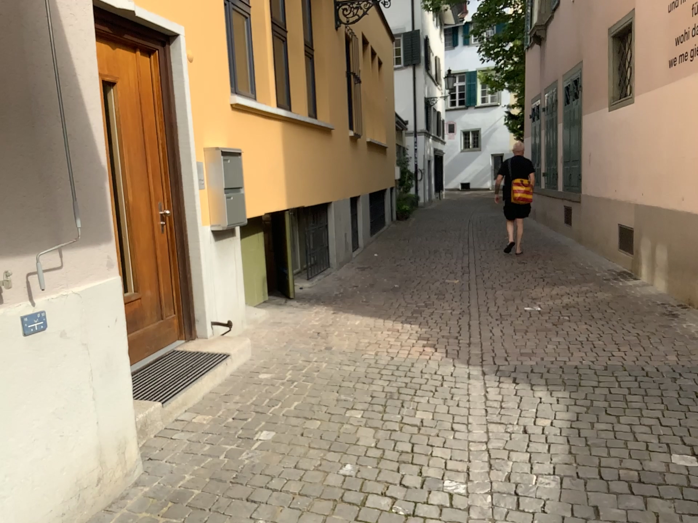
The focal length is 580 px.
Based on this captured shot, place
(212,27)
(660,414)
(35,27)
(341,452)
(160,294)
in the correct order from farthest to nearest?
(212,27)
(160,294)
(660,414)
(341,452)
(35,27)

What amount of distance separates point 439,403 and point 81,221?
240 cm

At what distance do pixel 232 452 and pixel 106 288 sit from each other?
111 cm

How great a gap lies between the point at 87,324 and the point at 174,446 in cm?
97

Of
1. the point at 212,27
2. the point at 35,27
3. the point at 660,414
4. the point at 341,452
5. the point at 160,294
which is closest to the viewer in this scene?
the point at 35,27

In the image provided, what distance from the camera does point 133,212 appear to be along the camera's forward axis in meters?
4.01

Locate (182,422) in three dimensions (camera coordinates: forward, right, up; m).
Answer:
(3.39, -0.93, -0.93)

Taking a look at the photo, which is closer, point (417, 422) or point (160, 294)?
point (417, 422)

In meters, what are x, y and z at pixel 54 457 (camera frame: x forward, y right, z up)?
(2.32, -1.15, -0.78)

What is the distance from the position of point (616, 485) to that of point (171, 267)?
3240 mm

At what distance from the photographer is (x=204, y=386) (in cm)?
383

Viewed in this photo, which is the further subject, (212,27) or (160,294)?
(212,27)

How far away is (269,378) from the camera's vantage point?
412cm

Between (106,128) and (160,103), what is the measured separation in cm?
67

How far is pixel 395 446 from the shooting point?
317 centimetres

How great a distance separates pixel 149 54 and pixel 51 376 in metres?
2.67

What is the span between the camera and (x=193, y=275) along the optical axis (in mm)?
4582

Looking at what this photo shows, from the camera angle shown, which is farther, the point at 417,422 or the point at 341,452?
the point at 417,422

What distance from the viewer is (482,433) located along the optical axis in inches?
130

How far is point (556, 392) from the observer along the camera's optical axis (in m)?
3.82

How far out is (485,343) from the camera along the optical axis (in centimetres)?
493

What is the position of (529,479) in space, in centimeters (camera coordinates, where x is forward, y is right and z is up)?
(280, 89, -104)

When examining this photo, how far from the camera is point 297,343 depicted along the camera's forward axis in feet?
16.1
